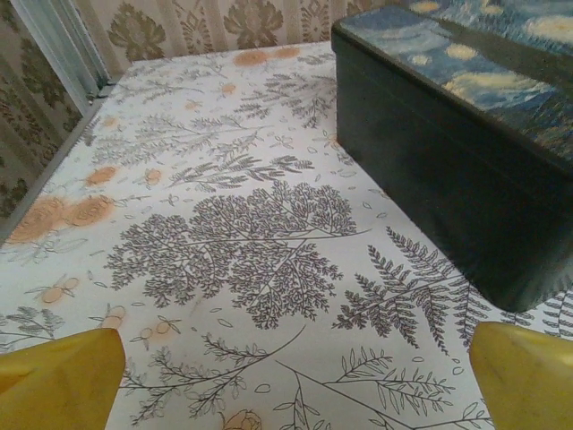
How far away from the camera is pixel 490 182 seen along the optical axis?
143 mm

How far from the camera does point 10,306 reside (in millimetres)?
203

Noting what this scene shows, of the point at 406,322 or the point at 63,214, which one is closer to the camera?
the point at 406,322

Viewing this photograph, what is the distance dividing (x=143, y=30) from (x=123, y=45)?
3.6cm

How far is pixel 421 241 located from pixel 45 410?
0.606 feet

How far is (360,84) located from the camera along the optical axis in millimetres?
206

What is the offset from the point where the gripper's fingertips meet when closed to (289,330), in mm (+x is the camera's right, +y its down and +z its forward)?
(-2, 23, 82)

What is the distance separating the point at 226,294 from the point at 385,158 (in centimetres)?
12.4

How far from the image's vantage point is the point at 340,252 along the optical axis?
20.4 cm

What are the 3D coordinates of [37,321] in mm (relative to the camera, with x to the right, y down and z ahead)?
(-142, 60, 195)

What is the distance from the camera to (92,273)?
21.3 centimetres

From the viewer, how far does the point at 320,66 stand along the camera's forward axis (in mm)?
358

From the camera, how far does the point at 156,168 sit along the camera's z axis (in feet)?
0.90

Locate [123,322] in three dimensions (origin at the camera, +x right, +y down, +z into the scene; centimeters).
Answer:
(-9.1, 5.8, 18.9)

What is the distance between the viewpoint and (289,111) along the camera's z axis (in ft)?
1.01

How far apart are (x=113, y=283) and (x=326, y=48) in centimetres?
32.3

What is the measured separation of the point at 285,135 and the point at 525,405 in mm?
243

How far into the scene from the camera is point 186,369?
0.550 ft

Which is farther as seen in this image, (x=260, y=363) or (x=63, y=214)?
(x=63, y=214)

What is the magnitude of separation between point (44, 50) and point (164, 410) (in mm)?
419

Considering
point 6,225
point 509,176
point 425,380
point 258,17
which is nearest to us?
point 509,176

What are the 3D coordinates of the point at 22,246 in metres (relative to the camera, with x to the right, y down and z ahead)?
(-0.181, 0.021, 0.235)

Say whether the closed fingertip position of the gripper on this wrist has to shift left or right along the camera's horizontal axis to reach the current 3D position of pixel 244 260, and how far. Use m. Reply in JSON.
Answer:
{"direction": "left", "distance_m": 0.028}

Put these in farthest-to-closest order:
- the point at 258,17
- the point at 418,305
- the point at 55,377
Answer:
the point at 258,17, the point at 418,305, the point at 55,377

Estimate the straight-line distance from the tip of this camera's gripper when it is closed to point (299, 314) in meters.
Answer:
0.09

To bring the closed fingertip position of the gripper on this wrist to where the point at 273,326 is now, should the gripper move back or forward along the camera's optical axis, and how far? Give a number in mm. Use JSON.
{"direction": "forward", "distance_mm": 84}

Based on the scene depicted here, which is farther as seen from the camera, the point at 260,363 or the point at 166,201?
the point at 166,201
